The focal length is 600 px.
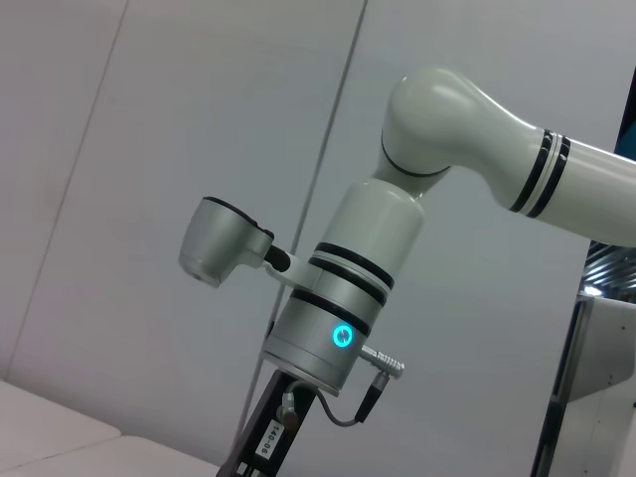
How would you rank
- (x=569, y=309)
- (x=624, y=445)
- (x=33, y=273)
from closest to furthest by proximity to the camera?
(x=569, y=309)
(x=33, y=273)
(x=624, y=445)

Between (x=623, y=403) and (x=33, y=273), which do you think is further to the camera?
(x=623, y=403)

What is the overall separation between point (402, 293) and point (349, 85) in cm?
31.2

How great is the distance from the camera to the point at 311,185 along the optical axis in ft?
2.881

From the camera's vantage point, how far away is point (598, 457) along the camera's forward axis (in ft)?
6.132

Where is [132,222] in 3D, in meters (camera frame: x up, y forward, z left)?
(0.032, 0.934, 0.275)

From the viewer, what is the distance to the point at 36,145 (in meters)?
0.989

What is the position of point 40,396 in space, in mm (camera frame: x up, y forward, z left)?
(-234, 929, 412)

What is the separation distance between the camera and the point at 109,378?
0.908m

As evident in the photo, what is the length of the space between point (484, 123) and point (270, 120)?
51.5 cm

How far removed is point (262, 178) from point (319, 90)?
0.504 ft

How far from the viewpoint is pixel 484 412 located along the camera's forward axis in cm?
79.6

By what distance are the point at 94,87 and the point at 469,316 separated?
67.9 cm

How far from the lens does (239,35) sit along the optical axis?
93.4 centimetres

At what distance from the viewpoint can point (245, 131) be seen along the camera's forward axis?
911 millimetres

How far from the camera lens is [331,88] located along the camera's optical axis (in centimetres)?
89.0

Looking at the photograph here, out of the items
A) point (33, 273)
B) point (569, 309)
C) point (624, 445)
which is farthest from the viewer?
point (624, 445)

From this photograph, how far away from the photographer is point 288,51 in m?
0.912

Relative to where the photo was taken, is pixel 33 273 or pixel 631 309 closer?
pixel 33 273

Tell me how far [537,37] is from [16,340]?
2.923 feet

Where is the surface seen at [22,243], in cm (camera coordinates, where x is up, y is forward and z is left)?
(-0.2, 97.1, 45.9)

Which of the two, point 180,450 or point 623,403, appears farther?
point 623,403

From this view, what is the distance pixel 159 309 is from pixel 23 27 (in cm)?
54.1
